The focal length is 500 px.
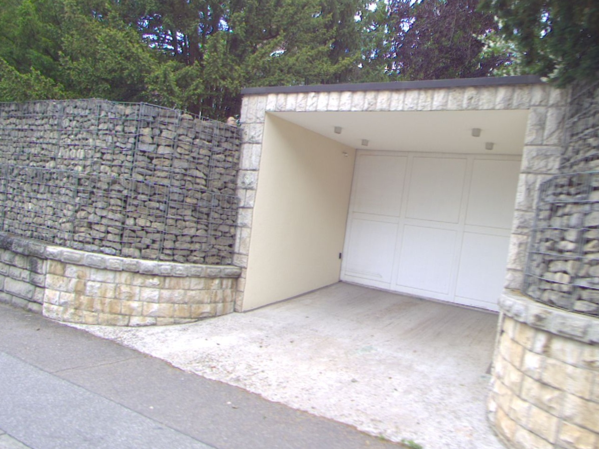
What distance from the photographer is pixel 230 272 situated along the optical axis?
7397mm

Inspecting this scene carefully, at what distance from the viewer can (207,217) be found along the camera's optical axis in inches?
289

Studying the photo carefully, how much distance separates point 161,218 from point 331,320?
108 inches

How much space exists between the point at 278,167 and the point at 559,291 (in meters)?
5.08

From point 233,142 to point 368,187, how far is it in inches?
112

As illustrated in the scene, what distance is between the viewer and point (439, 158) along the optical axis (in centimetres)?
849

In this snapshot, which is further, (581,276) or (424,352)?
(424,352)

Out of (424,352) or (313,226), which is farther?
(313,226)

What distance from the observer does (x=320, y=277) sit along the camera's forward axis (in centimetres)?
904

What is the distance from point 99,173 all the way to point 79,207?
20.9 inches

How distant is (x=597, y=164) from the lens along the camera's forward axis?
3.71 meters

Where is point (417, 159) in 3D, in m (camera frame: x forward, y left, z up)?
(8.72, -2.10, 1.11)

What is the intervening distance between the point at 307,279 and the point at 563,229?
5494 mm

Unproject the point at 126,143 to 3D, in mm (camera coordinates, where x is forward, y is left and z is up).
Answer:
(7094, 2287, 1031)

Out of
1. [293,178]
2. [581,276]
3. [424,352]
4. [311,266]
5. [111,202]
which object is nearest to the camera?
[581,276]

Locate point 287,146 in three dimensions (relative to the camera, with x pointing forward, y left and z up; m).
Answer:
(8.01, 0.16, 1.18)

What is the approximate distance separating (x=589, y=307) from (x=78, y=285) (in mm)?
6079

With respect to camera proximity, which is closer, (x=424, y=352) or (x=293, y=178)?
(x=424, y=352)

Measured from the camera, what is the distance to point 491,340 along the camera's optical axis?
20.9 ft

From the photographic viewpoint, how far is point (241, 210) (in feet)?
25.3

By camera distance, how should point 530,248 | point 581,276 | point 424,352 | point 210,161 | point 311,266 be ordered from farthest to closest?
point 311,266, point 210,161, point 424,352, point 530,248, point 581,276

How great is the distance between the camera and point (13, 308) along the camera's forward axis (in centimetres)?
757

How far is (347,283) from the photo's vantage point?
375 inches
